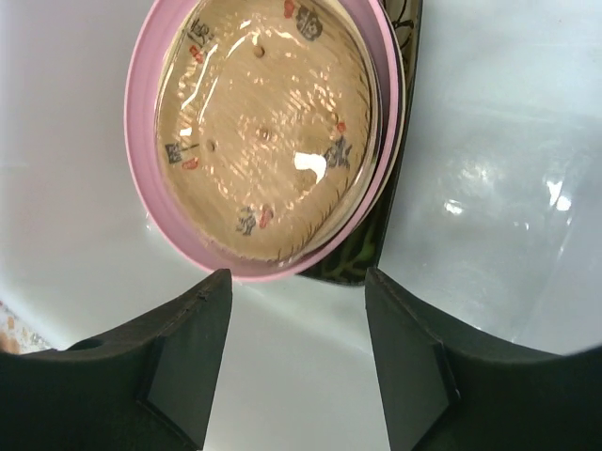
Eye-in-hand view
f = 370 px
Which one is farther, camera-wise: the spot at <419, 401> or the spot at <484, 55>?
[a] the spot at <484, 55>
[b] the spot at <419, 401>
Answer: [a] the spot at <484, 55>
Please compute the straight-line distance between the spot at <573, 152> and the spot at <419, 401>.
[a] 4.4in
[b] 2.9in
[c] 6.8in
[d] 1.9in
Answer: [c] 6.8in
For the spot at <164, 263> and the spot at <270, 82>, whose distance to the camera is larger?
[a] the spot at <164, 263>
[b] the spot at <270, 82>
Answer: [a] the spot at <164, 263>
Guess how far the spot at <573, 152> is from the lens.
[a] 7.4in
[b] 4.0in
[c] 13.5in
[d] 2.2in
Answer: [a] 7.4in
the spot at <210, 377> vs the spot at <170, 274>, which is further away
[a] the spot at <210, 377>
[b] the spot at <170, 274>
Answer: [b] the spot at <170, 274>
